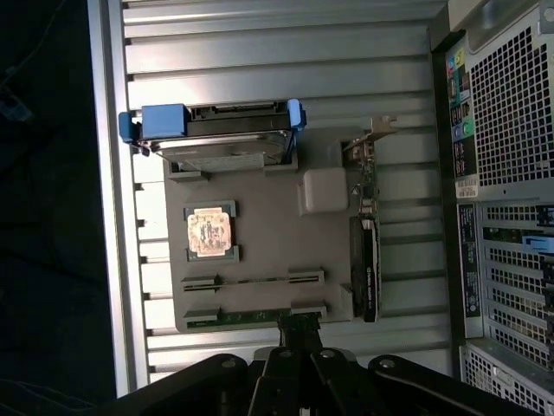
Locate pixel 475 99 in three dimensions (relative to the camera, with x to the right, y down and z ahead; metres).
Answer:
(0.183, -0.104, 0.310)

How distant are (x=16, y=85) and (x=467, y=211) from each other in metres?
1.469

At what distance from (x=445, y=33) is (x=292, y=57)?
15.4 cm

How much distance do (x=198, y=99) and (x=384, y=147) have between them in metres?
0.210

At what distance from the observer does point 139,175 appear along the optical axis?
14.56 inches

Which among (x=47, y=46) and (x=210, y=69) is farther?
(x=47, y=46)

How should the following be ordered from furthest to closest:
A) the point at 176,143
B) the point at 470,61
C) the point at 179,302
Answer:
the point at 179,302 → the point at 470,61 → the point at 176,143

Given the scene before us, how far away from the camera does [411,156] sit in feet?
1.223

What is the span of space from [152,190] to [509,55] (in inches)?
13.75

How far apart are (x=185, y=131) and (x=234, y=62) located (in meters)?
0.194

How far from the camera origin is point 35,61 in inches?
47.29

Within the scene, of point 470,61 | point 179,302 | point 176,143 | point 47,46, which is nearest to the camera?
point 176,143

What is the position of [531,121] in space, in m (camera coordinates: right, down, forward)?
(0.187, -0.066, 0.246)

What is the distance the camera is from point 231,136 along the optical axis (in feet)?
0.715

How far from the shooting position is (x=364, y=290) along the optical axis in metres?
0.294

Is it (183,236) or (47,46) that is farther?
(47,46)

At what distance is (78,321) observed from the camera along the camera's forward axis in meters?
1.178

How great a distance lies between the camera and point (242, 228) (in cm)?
36.3

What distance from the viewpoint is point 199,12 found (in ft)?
1.217

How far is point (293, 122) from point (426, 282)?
10.29 inches

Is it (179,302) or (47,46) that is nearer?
(179,302)

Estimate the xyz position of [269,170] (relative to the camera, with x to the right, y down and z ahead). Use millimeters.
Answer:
(-6, -40, 330)

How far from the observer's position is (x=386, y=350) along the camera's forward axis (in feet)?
1.218
